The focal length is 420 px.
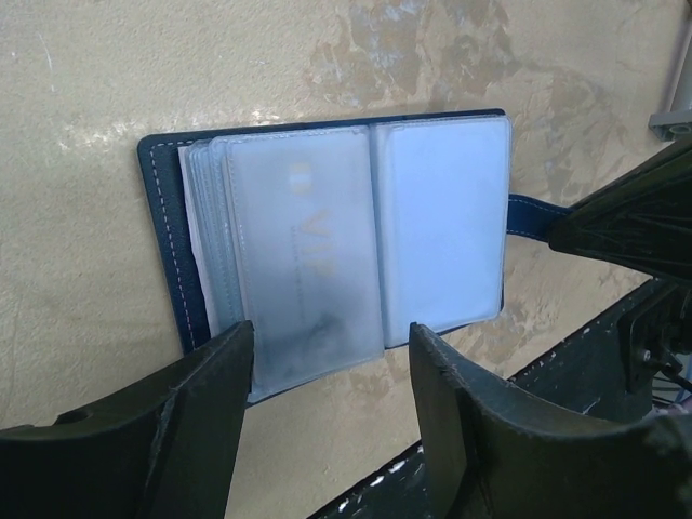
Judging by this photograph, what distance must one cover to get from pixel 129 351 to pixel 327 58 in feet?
0.42

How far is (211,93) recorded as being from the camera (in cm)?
14.1

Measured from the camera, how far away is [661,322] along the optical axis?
35.7cm

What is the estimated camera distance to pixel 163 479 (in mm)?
75

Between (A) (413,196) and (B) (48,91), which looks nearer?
(B) (48,91)

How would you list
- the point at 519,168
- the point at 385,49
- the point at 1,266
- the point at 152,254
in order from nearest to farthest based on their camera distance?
1. the point at 1,266
2. the point at 152,254
3. the point at 385,49
4. the point at 519,168

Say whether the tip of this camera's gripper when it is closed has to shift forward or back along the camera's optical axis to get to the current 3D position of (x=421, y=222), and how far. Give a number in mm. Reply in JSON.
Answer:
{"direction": "forward", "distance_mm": 34}

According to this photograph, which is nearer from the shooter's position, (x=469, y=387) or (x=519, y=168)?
(x=469, y=387)

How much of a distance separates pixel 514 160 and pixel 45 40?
212mm

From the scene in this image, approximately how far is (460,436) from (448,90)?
0.549 ft

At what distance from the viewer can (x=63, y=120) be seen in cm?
12.0

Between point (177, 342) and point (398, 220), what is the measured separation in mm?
97

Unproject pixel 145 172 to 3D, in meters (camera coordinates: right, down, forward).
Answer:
(-0.065, -0.028, 0.131)

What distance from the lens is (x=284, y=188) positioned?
0.15 metres

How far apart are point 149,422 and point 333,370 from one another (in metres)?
0.11

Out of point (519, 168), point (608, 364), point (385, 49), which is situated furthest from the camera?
point (608, 364)

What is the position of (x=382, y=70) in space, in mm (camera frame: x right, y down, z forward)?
(12, -81, 178)

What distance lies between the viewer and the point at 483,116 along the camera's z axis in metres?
0.18

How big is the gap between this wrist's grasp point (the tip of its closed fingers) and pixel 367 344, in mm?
34

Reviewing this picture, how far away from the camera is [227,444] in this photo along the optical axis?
114 millimetres

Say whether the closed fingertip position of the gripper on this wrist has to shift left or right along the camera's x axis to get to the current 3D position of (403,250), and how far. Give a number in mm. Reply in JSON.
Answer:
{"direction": "right", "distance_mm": 30}

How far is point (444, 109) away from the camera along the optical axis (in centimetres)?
20.0

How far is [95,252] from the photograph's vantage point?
12.9 centimetres

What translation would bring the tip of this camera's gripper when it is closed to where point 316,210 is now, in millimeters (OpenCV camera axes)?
(-5, -44, 8)

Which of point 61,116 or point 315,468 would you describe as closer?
point 61,116

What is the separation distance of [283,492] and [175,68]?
0.559ft

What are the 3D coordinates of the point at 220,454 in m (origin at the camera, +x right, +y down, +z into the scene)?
(-0.034, 0.049, 0.108)
